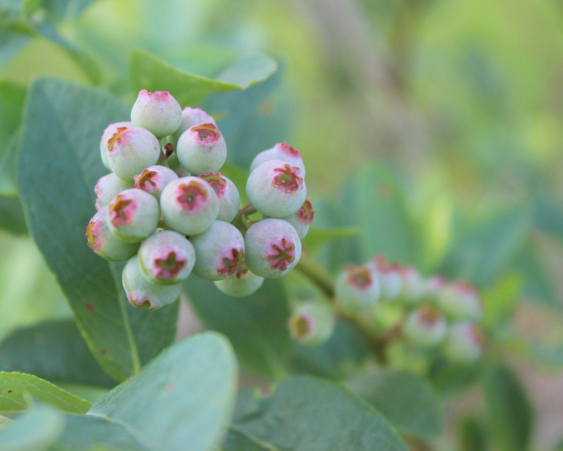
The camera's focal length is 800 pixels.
**Question:** Could you work out the distance between the dark green leaf @ (x=402, y=401) and the green leaf @ (x=70, y=214)?
**Answer:** 95 mm.

**Question:** Give the depth of the unripe blueberry @ (x=189, y=205) relative to the camera.
**Answer:** 140 mm.

**Question:** What distance separates the blueberry cluster @ (x=192, y=206) from the camera?
**Answer:** 140 mm.

**Question:** What distance is there between the unripe blueberry @ (x=189, y=205) and the surface at (x=491, y=376)?
**Answer:** 161 mm.

**Question:** how about the green leaf @ (x=70, y=214), is it farther than 300 mm from the camera
(Y/N)
**Answer:** N.

**Question:** Tell me how far into the scene the dark green leaf @ (x=402, y=401) sits, measured from the camera.
**Answer:** 205 mm.

